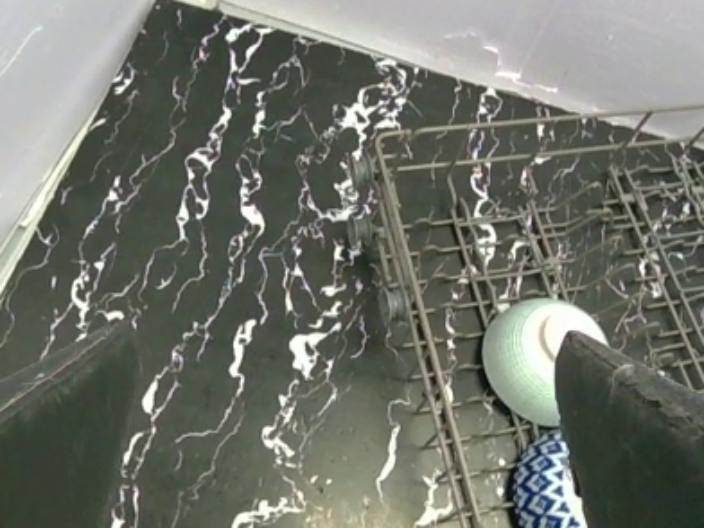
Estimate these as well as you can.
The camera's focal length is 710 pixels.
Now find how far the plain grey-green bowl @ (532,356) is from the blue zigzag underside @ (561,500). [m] A string stretched from the blue zigzag underside @ (561,500) to the plain grey-green bowl @ (532,356) would measure 0.110 m.
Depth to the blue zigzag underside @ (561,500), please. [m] The range from the camera to the blue zigzag underside @ (561,500) is 0.526 m.
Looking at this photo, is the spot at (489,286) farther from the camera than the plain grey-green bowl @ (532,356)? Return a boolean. true
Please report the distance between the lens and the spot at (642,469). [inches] Relative to the camera, the spot at (642,469) sits at a depth of 4.1 in.
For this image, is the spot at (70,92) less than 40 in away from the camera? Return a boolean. true
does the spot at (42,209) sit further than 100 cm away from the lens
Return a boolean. false
